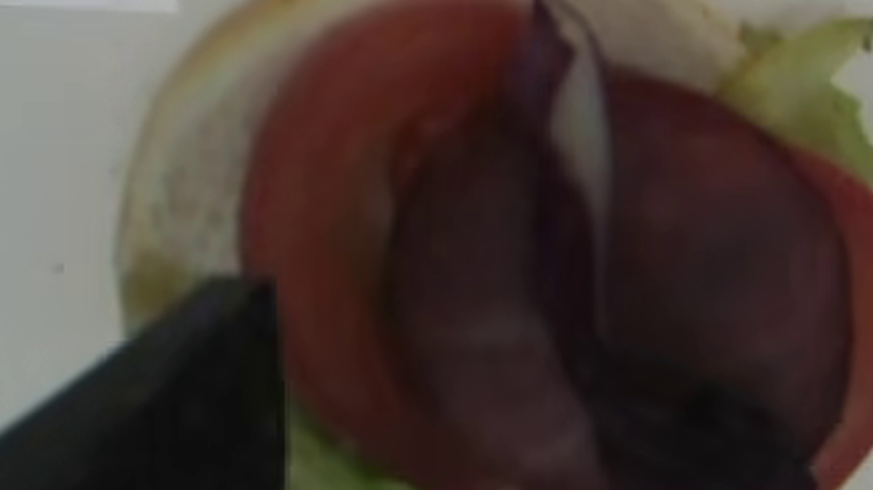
TCP aim correction toward the tomato slice seen at x=400, y=70 - left: 27 mm, up: 13 mm
camera-to-tomato slice seen at x=400, y=70 distance - 154 mm
